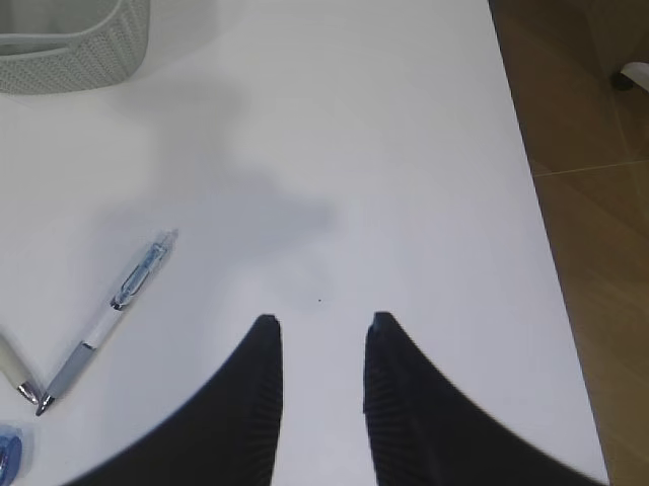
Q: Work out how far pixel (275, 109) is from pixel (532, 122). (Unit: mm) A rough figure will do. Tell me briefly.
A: Roughly 996 millimeters.
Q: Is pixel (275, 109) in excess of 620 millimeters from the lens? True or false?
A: False
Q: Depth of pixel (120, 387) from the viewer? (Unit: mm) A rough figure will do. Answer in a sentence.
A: The depth is 352 millimeters.
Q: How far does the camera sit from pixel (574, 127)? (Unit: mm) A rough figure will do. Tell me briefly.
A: Estimated at 1231 millimeters.
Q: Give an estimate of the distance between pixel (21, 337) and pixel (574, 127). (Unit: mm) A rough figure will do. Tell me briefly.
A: Estimated: 1245 millimeters.
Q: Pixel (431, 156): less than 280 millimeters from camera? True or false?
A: False
